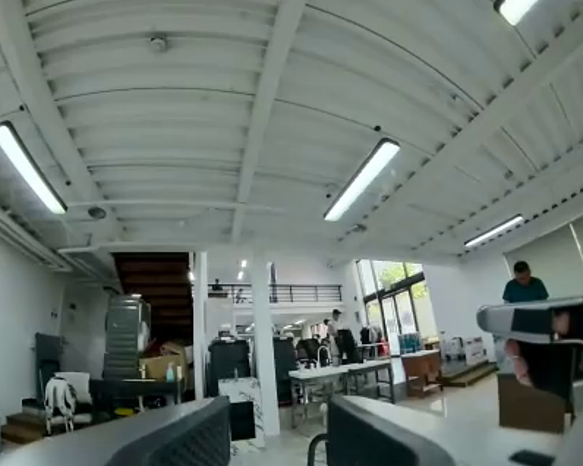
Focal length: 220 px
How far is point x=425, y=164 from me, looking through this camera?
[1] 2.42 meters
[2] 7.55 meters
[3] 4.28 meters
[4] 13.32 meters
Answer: 1
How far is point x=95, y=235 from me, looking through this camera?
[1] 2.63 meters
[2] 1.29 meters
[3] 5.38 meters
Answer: 1
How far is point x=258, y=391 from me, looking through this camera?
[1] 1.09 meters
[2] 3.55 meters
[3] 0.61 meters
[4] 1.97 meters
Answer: 4
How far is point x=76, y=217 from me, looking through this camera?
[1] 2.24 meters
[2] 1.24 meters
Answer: 1
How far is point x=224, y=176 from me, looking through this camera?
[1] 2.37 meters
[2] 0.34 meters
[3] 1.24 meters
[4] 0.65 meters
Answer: 1
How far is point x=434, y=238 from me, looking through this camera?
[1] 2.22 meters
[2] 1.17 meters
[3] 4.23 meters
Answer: 3
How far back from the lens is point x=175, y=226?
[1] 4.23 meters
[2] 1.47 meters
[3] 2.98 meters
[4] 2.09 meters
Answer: 3
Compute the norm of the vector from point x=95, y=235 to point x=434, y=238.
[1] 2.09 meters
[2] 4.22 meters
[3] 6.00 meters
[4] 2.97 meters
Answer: 3
